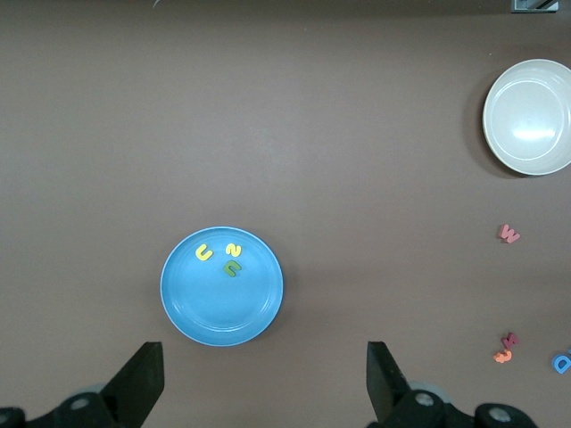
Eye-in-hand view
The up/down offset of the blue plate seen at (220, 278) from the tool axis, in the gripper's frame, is 7.6 centimeters down.
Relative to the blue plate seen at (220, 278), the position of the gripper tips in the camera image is lower.
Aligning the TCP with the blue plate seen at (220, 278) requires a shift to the left.
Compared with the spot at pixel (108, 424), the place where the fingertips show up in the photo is higher.
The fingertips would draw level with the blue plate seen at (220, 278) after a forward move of 41.1 centimeters.
